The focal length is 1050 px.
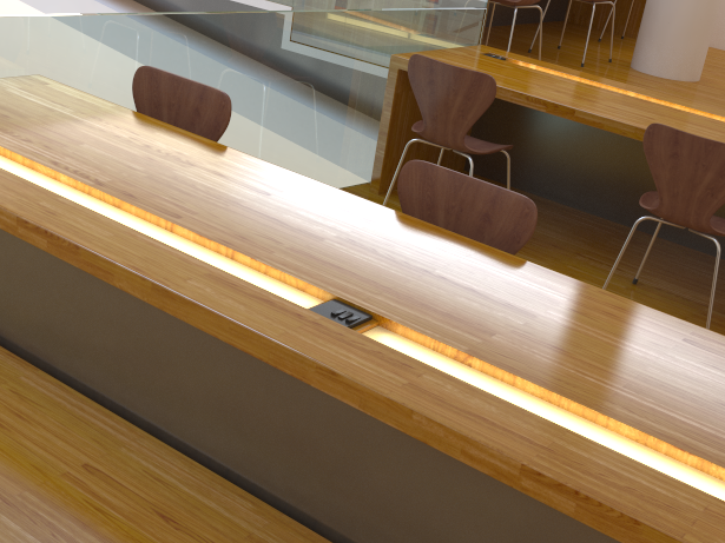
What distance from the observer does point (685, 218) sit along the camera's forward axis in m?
3.49

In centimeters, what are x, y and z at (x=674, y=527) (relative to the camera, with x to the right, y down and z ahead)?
(43, 35, 142)

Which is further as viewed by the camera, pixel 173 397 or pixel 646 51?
pixel 646 51

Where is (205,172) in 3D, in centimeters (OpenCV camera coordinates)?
(-38, -24, 254)

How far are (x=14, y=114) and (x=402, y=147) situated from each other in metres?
2.13

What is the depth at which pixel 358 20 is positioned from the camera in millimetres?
4228

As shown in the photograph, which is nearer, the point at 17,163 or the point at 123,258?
the point at 123,258

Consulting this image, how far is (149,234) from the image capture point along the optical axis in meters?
2.18

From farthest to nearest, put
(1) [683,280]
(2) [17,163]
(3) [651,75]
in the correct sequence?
(3) [651,75], (1) [683,280], (2) [17,163]

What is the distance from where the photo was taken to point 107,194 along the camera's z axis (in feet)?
7.55

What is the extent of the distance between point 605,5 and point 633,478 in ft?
22.4

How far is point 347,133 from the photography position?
443cm

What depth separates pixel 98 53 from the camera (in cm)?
334

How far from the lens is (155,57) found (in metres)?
3.52

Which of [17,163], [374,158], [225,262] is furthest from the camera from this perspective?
[374,158]

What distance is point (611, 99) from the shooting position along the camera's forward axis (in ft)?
13.7

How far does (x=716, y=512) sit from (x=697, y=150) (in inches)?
83.6

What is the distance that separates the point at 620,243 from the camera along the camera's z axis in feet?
14.6

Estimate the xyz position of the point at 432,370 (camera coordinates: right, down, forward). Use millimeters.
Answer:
(117, 166, 1751)

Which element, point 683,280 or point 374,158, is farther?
point 374,158

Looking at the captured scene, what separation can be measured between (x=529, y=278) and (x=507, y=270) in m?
0.05

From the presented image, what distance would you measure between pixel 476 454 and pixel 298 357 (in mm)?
353

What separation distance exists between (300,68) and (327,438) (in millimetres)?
2549
